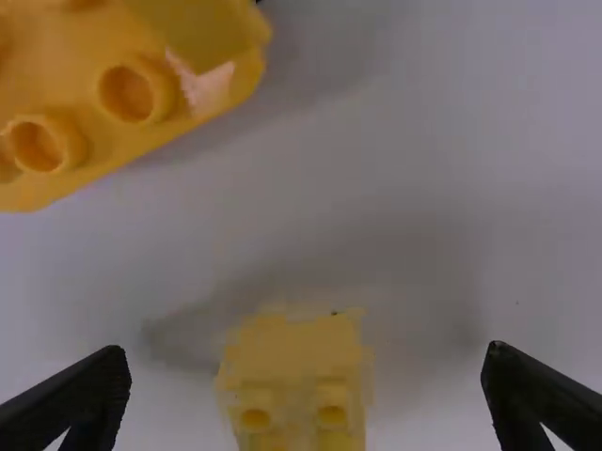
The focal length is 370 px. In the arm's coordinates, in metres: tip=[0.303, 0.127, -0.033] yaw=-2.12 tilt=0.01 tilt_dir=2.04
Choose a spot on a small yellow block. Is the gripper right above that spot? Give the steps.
Small yellow block: at (296, 371)
Where the gripper would land: (304, 364)
Offset right in the picture: about -0.002 m
Offset up in the picture: about 0.013 m
Picture right, in the arm's axes = (cos(yaw), sin(yaw)) = (cos(-2.12), sin(-2.12)) = (-0.522, -0.853)
Picture up, in the arm's axes = (-sin(yaw), cos(yaw)) = (0.853, -0.522)
Move = offset right * picture right + offset up * picture up = -0.002 * (-0.522, -0.853) + 0.013 * (0.853, -0.522) = (0.012, -0.005) m
Target = tip + move = (0.303, 0.127) + (0.012, -0.005) = (0.315, 0.122) m
Length of the move = sqrt(0.012^2 + (-0.005)^2) = 0.013 m
Lined up (within 0.02 m)? 0.013 < 0.02, so yes
